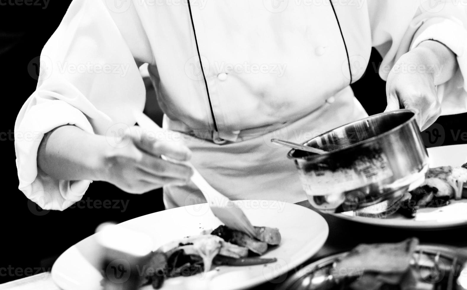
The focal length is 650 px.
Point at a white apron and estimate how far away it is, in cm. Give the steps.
Location: (259, 156)
Opposite edges: (164, 200), (364, 110)
Size in the image = √((364 − 164)² + (200 − 110)²) = 219 px
Actual size ≈ 39.7 cm
Distance = focal length × actual size ÷ size in the image = 650 × 39.7 ÷ 219 = 117.8 cm
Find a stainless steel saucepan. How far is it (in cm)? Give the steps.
Location: (363, 162)
Opposite edges: (303, 185), (422, 143)
Size in the image = √((422 − 303)² + (185 − 143)²) = 126 px
Actual size ≈ 14.6 cm
Distance = focal length × actual size ÷ size in the image = 650 × 14.6 ÷ 126 = 75.3 cm
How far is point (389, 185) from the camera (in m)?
0.743
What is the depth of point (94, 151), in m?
0.856
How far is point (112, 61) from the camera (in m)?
1.100
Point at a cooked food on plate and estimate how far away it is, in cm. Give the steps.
Location: (209, 253)
Opposite edges: (147, 267), (279, 236)
Size in the image = √((279 − 147)² + (267 − 236)²) = 136 px
Actual size ≈ 16.7 cm
Distance = focal length × actual size ÷ size in the image = 650 × 16.7 ÷ 136 = 79.8 cm
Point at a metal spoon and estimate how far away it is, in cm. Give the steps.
Location: (207, 190)
Opposite edges: (135, 110), (253, 236)
Size in the image = √((253 − 135)² + (236 − 110)²) = 173 px
Actual size ≈ 22.5 cm
Distance = focal length × actual size ÷ size in the image = 650 × 22.5 ÷ 173 = 84.5 cm
